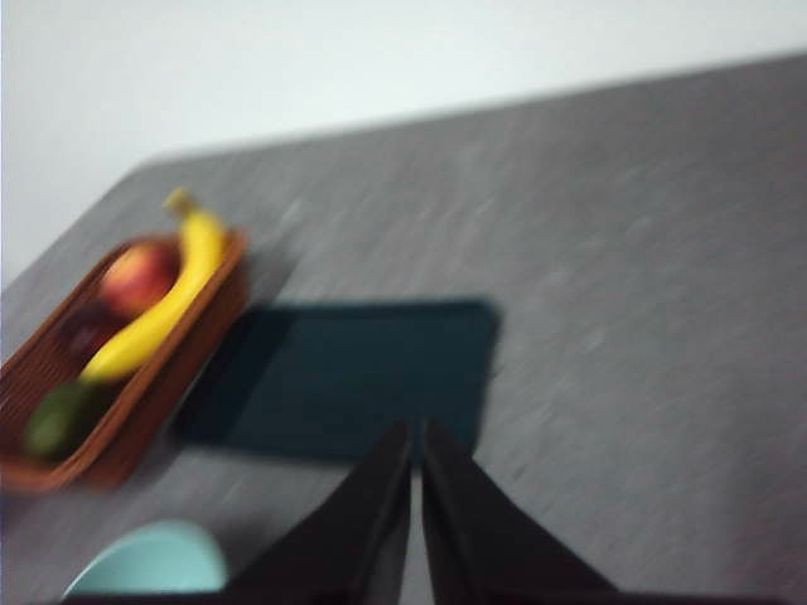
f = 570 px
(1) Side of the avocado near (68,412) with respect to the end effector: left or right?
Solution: Left.
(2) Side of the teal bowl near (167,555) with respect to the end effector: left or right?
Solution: Left.
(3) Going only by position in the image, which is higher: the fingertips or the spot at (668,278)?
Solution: The spot at (668,278).
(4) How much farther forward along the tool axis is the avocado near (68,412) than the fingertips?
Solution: 11.7 in.
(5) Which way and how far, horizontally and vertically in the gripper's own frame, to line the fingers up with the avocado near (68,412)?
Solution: Left 11.1 in / down 7.2 in.
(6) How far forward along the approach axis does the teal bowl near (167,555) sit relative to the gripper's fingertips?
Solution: 6.8 in.
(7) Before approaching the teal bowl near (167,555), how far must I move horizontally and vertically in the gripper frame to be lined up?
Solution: Left 6.1 in / down 8.1 in.
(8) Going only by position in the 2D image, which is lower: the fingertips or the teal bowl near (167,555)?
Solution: The teal bowl near (167,555).
